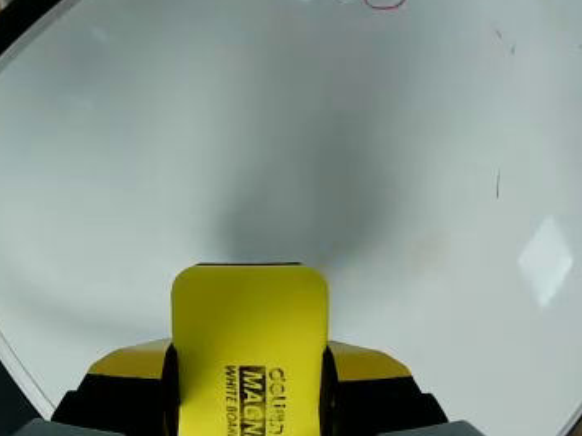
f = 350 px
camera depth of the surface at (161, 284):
18.3 cm.
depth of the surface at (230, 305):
9.8 cm.
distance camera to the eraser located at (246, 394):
9.2 cm.
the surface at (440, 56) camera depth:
20.9 cm.
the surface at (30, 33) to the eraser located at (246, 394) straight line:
28.1 cm.
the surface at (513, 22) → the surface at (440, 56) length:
11.0 cm.
